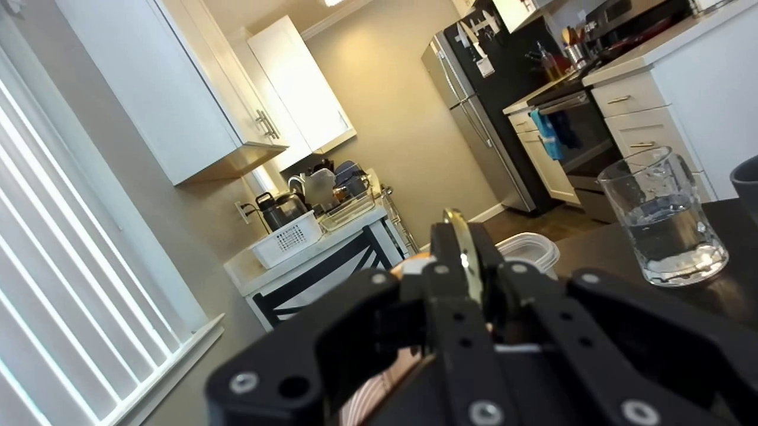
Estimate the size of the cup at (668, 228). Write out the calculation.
Real size: about 17.5 cm
Edge pixels: (634, 154), (694, 282)
Apparent size = sqrt((694 - 634)^2 + (282 - 154)^2) = 141 px
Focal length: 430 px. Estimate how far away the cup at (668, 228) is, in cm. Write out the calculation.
Depth = focal length * real size / apparent size = 430 * 17.5 / 141 = 53.4 cm
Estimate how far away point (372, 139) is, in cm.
435.4
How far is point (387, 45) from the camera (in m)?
4.278
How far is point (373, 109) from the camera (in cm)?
432.8
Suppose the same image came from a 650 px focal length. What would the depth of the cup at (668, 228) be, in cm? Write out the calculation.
Depth = focal length * real size / apparent size = 650 * 17.5 / 141 = 80.7 cm
